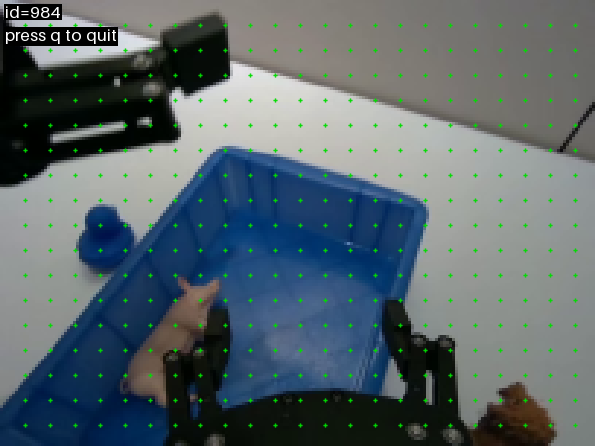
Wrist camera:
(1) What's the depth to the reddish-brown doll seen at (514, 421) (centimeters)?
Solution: It's about 18.9 centimeters away.
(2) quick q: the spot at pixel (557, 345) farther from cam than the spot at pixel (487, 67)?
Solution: Nope
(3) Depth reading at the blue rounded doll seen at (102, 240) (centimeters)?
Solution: About 31.0 centimeters.
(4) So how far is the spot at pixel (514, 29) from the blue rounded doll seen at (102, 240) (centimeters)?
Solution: Somewhere around 44.0 centimeters.
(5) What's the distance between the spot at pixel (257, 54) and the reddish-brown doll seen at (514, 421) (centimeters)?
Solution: Looks like 51.6 centimeters.
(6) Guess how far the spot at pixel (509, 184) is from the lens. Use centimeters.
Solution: 38.5 centimeters from the camera.
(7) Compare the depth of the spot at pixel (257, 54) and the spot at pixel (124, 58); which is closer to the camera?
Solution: The spot at pixel (124, 58), by the look of it.
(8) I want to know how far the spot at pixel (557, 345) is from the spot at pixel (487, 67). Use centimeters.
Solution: roughly 29.1 centimeters
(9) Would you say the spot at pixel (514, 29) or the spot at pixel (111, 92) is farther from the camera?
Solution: I'd go with the spot at pixel (514, 29).
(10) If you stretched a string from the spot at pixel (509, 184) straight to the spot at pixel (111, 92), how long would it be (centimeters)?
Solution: Just about 40.2 centimeters.
